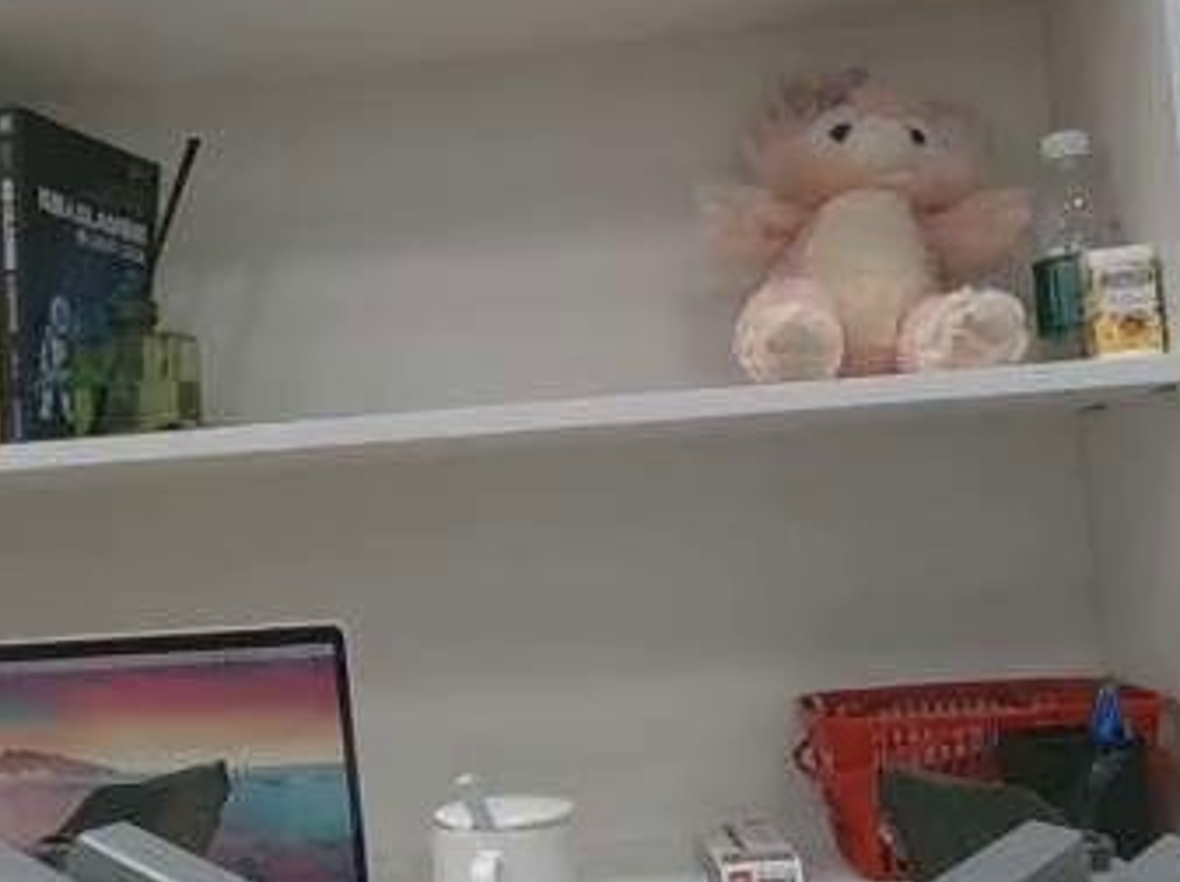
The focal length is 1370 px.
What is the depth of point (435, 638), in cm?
115.4
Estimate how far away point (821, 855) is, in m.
1.038
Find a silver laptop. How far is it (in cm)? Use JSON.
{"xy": [166, 712], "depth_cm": 84.7}
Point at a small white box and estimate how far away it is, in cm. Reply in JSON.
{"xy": [751, 859], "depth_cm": 95.7}
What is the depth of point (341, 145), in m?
1.178
